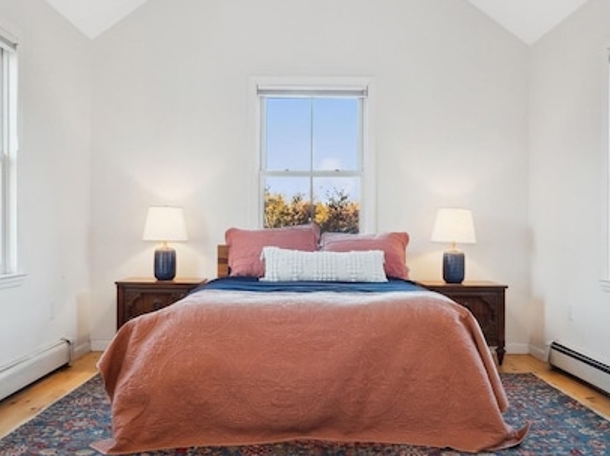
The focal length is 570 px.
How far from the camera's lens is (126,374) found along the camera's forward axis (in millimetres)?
2524

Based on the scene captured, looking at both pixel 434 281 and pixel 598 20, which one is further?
pixel 434 281

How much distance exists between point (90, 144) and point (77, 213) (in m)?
0.58

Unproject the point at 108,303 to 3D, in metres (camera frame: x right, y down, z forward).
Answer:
(-1.52, 0.58, 4.47)

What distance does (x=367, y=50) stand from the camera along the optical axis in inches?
173

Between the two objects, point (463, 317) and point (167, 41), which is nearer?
point (463, 317)

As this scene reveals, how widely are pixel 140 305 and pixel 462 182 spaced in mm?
2564

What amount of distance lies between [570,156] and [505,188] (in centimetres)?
66

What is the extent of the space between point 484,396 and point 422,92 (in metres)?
2.62

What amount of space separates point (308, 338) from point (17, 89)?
92.1 inches

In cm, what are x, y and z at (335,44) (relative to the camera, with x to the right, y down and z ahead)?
(24, -146, 439)

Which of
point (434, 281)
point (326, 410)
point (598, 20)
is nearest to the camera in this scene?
point (326, 410)

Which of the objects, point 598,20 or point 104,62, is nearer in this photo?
point 598,20

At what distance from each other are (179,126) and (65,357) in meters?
1.85

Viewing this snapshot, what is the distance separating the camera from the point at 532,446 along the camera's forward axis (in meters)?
2.54

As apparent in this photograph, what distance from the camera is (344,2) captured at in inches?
172

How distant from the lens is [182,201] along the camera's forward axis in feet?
14.6

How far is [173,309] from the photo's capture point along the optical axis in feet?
8.54

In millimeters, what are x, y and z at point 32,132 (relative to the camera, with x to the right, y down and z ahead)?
(-1705, -601, 3532)

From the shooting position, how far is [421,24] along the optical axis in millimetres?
4373

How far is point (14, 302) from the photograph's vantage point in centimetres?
336

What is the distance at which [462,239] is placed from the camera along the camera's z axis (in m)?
4.08

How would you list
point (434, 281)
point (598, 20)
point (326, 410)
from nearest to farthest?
point (326, 410) < point (598, 20) < point (434, 281)
